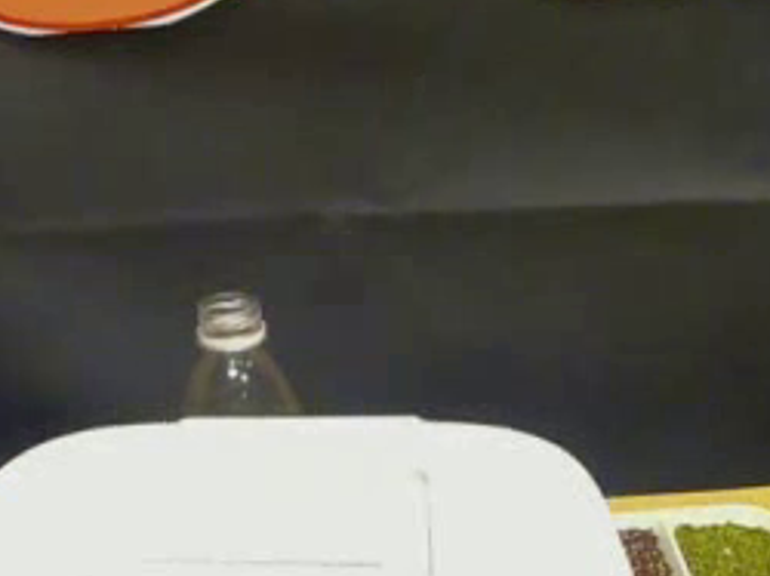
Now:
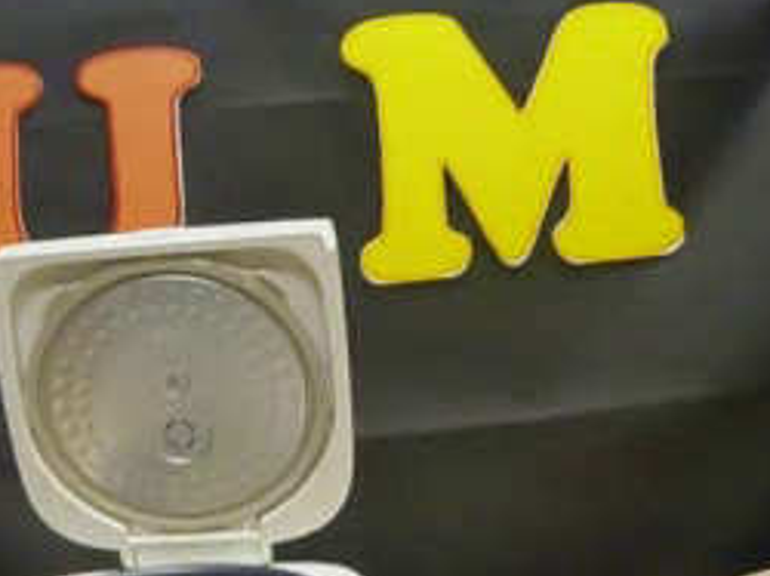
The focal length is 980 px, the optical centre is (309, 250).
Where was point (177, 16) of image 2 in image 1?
out of view
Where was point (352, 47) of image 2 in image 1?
out of view
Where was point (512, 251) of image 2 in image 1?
out of view
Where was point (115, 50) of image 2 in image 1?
out of view
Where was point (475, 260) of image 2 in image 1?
out of view
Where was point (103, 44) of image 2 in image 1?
out of view
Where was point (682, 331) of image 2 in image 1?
out of view
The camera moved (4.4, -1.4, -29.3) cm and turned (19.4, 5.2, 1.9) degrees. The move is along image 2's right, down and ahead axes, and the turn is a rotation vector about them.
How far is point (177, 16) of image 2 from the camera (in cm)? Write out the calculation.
Match in image 1: out of view, so can't triangulate
Depth by eye ≈ 96.8 cm
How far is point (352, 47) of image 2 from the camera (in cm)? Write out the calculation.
Match in image 1: out of view, so can't triangulate
Depth by eye ≈ 96.4 cm
